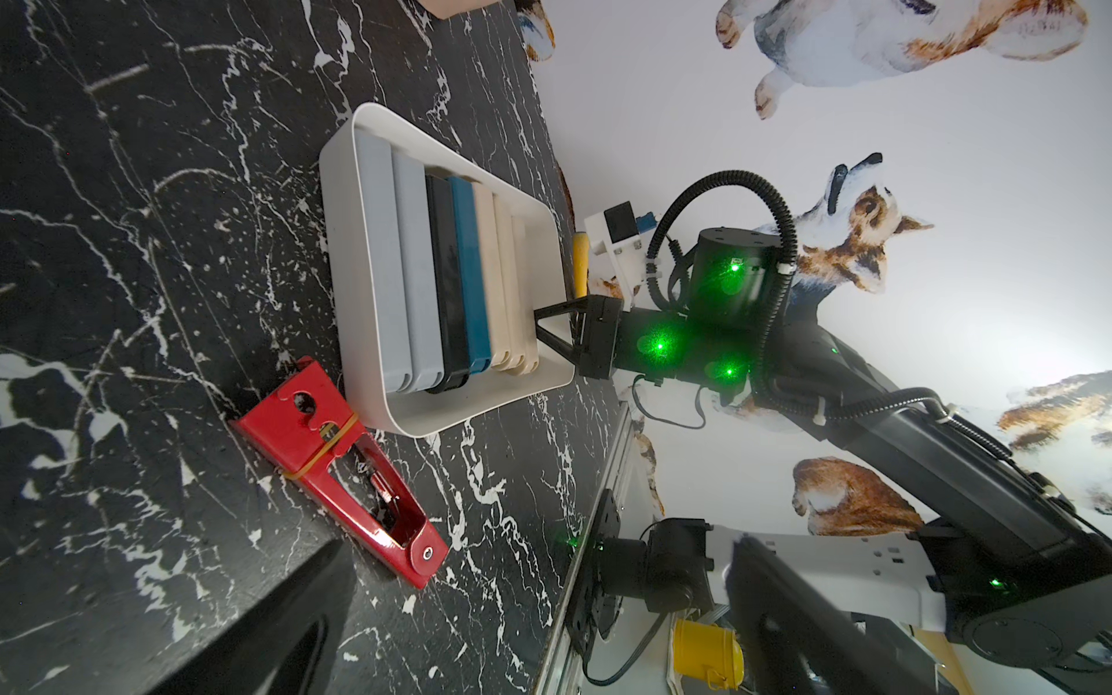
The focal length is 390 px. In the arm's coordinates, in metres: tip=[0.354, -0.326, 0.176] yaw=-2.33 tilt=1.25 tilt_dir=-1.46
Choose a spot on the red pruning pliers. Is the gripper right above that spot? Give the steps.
Red pruning pliers: pixel (289, 429)
Going straight down, the gripper lands at: (204, 530)
Offset right in the image ≈ 0.016 m
Offset up in the image ≈ 0.040 m
Image right, in the arm's axes = (cos(yaw), sin(yaw)) = (cos(-2.33), sin(-2.33)) = (-0.688, -0.725)
Image up, in the arm's axes = (-sin(yaw), cos(yaw)) = (0.725, -0.688)
Move = offset right × image right + offset up × image up = 0.016 × (-0.688, -0.725) + 0.040 × (0.725, -0.688) = (0.018, -0.039) m
Target = tip + move = (0.354, -0.326) + (0.018, -0.039) = (0.372, -0.365) m
Distance to move = √(0.018² + (-0.039)²) = 0.043 m
Lined up (within 0.02 m)? 0.043 ≥ 0.02, so no
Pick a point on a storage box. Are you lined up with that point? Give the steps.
Storage box: pixel (481, 408)
Going straight down, the gripper lands at: (204, 530)
Offset right in the image ≈ 0.143 m
Offset up in the image ≈ 0.068 m
Image right, in the arm's axes = (cos(yaw), sin(yaw)) = (cos(-2.33), sin(-2.33)) = (-0.688, -0.725)
Image up, in the arm's axes = (-sin(yaw), cos(yaw)) = (0.725, -0.688)
Move = offset right × image right + offset up × image up = 0.143 × (-0.688, -0.725) + 0.068 × (0.725, -0.688) = (-0.049, -0.150) m
Target = tip + move = (0.354, -0.326) + (-0.049, -0.150) = (0.305, -0.476) m
Distance to move = √((-0.049)² + (-0.150)²) = 0.158 m
Lined up (within 0.02 m)? 0.158 ≥ 0.02, so no
